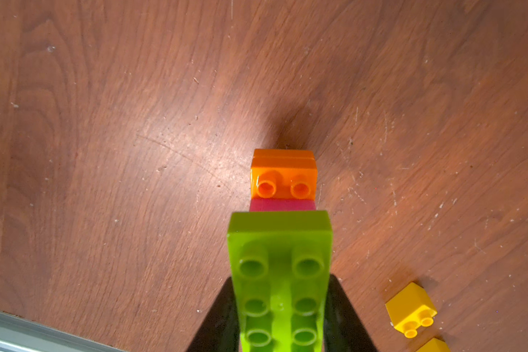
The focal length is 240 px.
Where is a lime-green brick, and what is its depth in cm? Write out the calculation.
Location: (280, 244)
Endpoints: (234, 292), (326, 289)
Size in pixels = √((326 − 234)² + (292 − 289)²) = 92 px
Physical size ≈ 3.0 cm
Depth = focal length × physical size ÷ size in pixels = 240 × 3.0 ÷ 92 = 7.8 cm
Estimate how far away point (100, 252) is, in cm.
18.8
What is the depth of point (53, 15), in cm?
12.6
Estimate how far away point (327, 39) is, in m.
0.130
